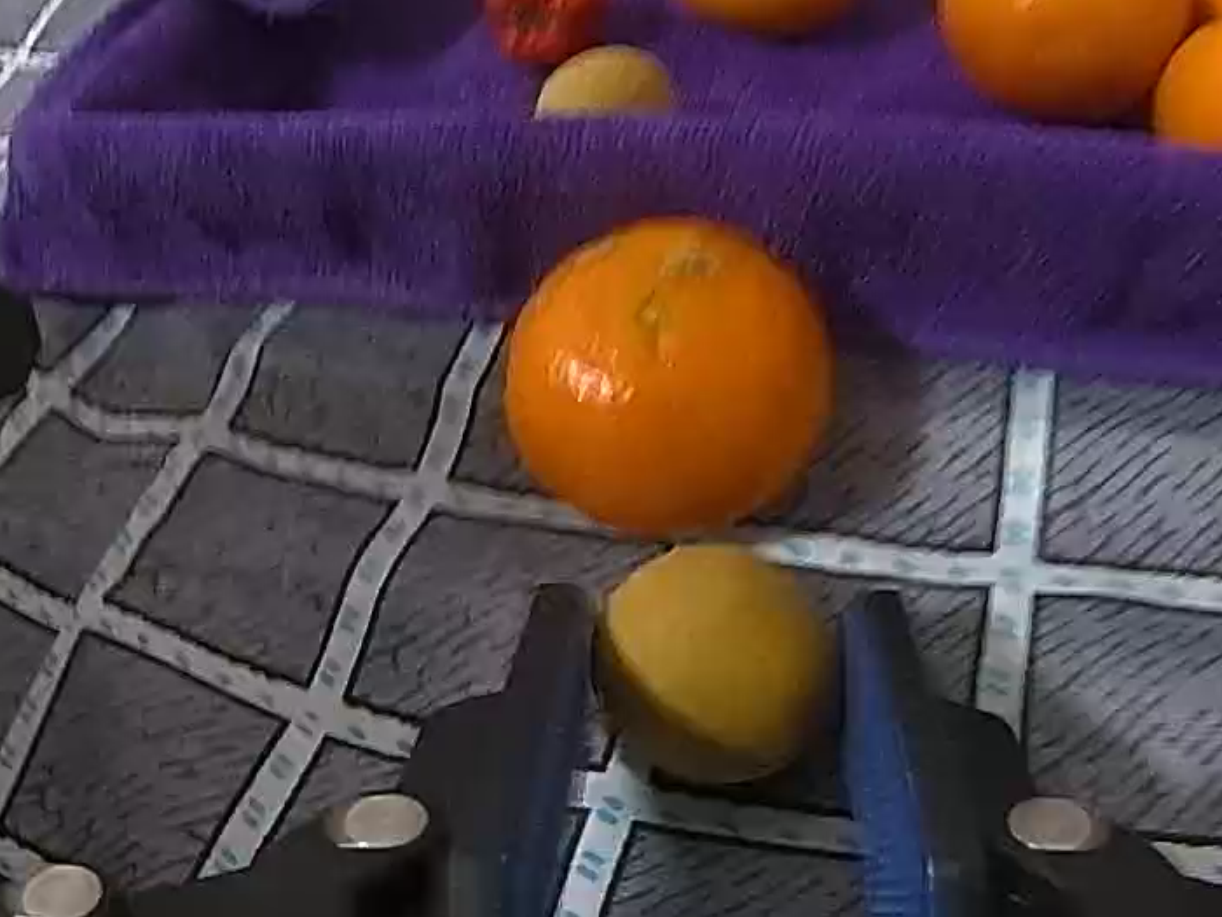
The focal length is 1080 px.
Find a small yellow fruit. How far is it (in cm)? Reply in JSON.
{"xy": [720, 652], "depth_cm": 10.9}
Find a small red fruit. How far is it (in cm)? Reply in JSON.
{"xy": [545, 6], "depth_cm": 20.1}
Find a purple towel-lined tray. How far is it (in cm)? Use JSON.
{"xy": [323, 138], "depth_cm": 15.6}
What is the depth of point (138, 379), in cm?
17.5
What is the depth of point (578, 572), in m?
0.141
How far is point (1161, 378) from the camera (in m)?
0.143
